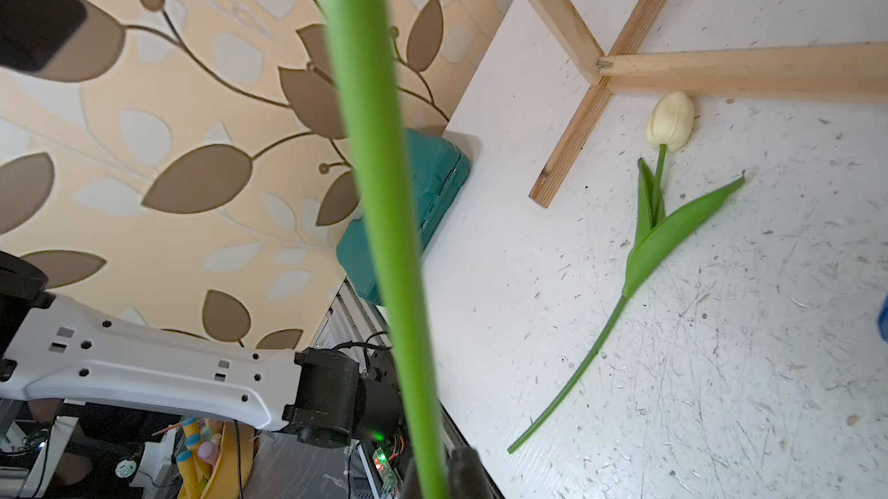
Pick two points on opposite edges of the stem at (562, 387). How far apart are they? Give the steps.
Physical span ≈ 15.3 cm
Edges: (516, 450), (627, 301)
Span in the image = √((627 − 516)² + (450 − 301)²) = 186 px
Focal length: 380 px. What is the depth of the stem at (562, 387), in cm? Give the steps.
Depth = focal length × physical span / span in the image = 380 × 15.3 / 186 = 31.3 cm
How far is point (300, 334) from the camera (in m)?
0.724
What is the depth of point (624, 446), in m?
0.278
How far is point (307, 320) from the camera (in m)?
0.719
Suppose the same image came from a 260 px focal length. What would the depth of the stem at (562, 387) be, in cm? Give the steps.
Depth = focal length × physical span / span in the image = 260 × 15.3 / 186 = 21.4 cm
